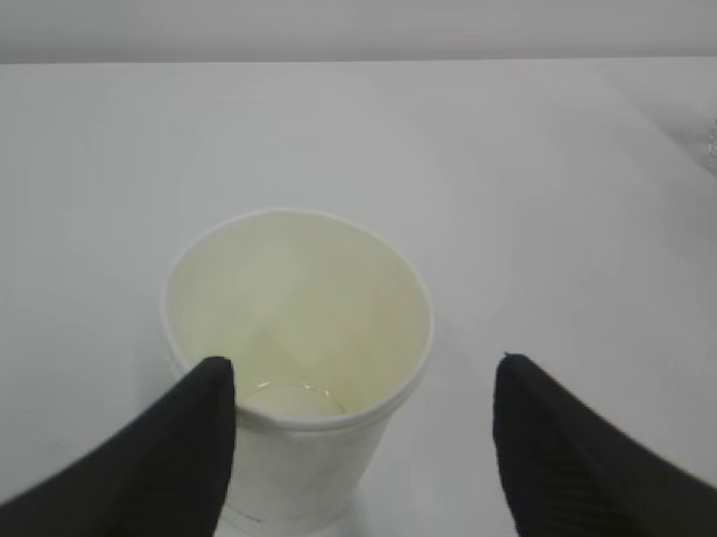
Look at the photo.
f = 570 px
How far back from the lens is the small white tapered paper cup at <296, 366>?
0.213 m
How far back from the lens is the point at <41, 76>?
0.384 m
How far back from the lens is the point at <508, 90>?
0.462 m
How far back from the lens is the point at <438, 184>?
0.346 m
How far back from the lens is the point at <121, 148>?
0.331 m
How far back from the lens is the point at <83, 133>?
0.339 m
